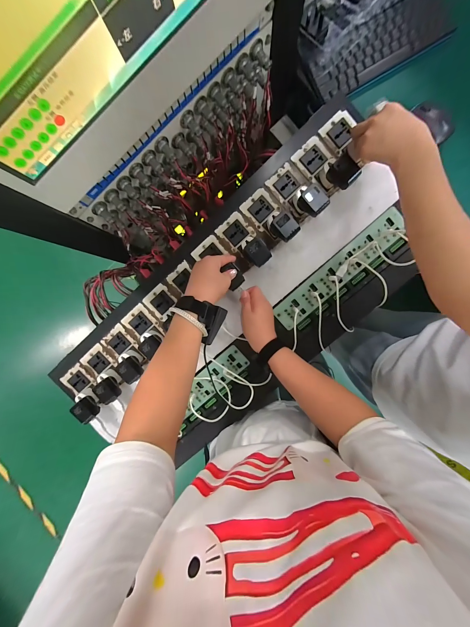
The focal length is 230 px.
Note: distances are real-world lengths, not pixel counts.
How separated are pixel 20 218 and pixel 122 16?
1.345ft

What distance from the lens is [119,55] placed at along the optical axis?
0.237 meters

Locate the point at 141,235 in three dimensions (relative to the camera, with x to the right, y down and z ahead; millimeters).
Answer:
(-250, -209, 614)

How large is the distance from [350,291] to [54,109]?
20.92 inches

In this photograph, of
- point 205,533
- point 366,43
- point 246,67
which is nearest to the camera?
point 205,533

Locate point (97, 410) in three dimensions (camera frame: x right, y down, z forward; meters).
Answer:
(-0.307, 0.217, 0.514)

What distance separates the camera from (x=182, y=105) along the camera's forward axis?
0.398 m

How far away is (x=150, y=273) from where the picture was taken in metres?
0.548

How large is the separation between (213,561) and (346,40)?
825mm

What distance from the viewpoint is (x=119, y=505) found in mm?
212

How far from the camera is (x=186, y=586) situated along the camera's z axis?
0.536ft

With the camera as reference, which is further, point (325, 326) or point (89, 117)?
point (325, 326)

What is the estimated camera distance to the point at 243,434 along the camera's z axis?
0.449 m

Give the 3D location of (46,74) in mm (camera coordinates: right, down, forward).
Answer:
(-172, -219, 210)

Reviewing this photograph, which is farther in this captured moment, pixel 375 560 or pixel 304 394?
pixel 304 394

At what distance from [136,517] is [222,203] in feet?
1.762

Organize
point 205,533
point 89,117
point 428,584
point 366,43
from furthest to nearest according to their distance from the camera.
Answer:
1. point 366,43
2. point 89,117
3. point 205,533
4. point 428,584

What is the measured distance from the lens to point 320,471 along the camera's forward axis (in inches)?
10.07

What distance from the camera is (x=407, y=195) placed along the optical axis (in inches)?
12.14

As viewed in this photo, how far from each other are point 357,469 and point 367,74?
2.377ft

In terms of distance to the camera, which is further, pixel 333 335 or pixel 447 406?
pixel 333 335

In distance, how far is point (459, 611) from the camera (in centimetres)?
13.2

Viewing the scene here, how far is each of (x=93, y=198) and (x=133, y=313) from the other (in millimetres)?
234
